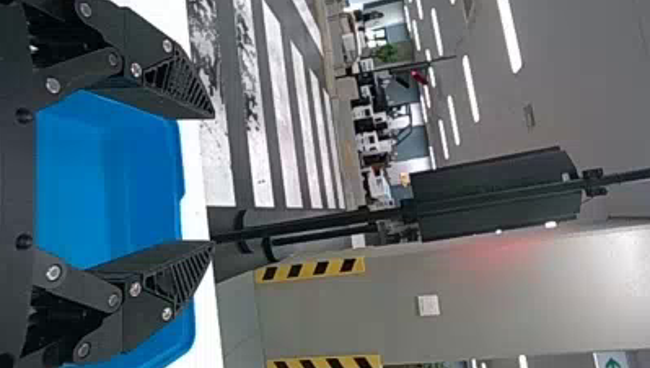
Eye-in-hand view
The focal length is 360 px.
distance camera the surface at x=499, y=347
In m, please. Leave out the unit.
2.15
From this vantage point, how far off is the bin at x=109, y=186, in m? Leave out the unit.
0.48
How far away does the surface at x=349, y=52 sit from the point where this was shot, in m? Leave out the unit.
7.80
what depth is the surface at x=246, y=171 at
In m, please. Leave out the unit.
2.69
